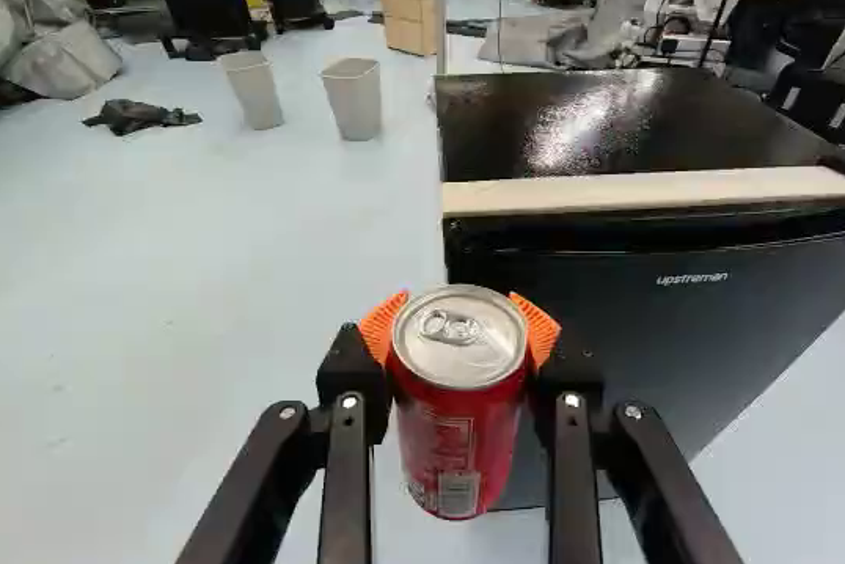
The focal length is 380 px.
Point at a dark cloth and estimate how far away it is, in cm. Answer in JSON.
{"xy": [126, 117], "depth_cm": 227.9}
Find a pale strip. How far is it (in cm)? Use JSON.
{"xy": [797, 183], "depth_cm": 37.5}
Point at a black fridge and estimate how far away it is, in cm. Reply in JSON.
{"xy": [698, 300], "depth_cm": 38.8}
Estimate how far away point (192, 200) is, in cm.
175.2
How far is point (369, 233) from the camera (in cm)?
157.0
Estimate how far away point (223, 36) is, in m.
3.588
